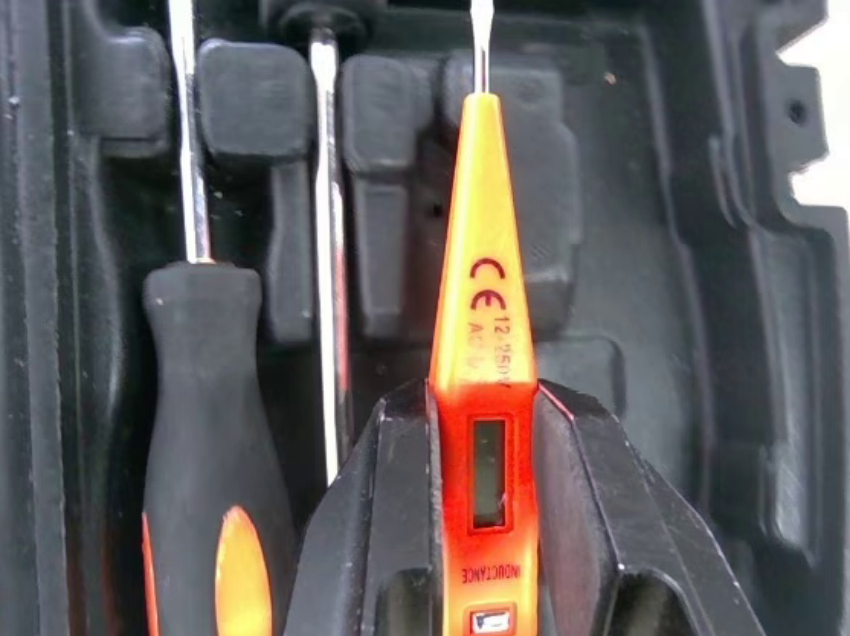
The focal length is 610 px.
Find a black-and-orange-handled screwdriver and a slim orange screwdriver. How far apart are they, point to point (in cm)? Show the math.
Black-and-orange-handled screwdriver: at (212, 505), depth ≈ 9.1 cm
Slim orange screwdriver: at (479, 382), depth ≈ 9.0 cm
Offset in the image plane ≈ 4.4 cm
Depth offset = 9.1 - 9.0 = 0.1 cm
Distance = √(offset in the image plane² + depth offset²) = √(4.4² + 0.1²) = 4.4 cm
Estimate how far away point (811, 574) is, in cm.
11.3
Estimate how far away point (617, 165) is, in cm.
12.6
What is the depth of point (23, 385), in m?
0.084
